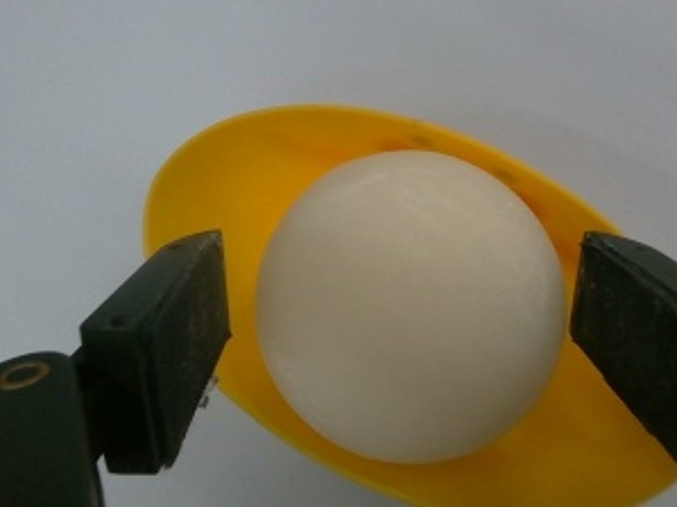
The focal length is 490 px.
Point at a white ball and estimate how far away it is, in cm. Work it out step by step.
Location: (410, 306)
Edges: (412, 152), (412, 462)
Span in pixels = 462 − 152 = 310 px
True span ≈ 5.1 cm
Depth = focal length × true span ÷ span in pixels = 490 × 5.1 ÷ 310 = 8.1 cm
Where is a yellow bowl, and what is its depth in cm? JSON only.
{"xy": [576, 456], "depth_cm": 8.8}
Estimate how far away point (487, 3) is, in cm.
16.4
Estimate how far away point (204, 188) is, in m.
0.121
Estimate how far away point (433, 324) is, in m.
0.076
